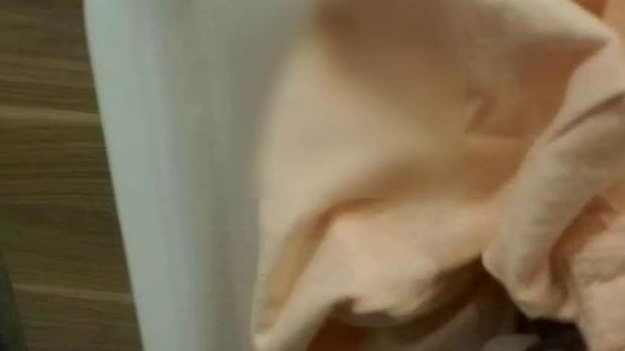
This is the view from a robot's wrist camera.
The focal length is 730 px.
Q: Give a pixel on the peach cloth, and its distance along the optical axis in millimetres.
A: 415,91, 143 millimetres
Q: what depth is the spot at 343,76 at
Report lengths in millimetres. Number only.
A: 149
